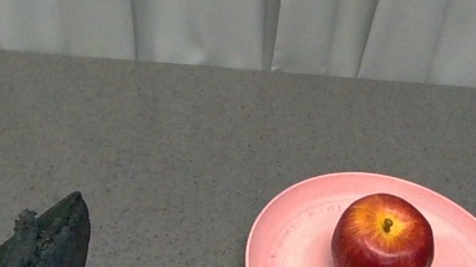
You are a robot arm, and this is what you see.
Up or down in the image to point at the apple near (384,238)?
Move the hand down.
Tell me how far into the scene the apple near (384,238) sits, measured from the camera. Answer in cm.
About 38.7 centimeters.
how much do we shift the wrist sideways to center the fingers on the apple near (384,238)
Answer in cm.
Estimate: 9.1 centimeters to the right.
